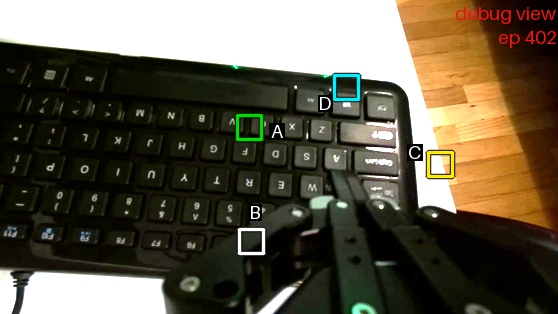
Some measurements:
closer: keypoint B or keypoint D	Keypoint B
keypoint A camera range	20 cm
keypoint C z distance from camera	23 cm
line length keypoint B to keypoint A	11 cm
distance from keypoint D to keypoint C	9 cm
